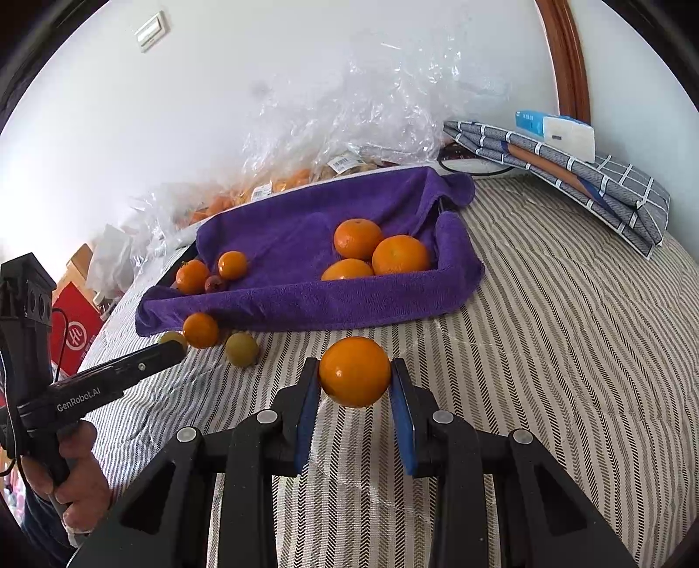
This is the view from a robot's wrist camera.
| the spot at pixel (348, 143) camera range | 37 centimetres. |
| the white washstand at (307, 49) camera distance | White washstand not found. |
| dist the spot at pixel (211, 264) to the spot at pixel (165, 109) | 44 centimetres. |
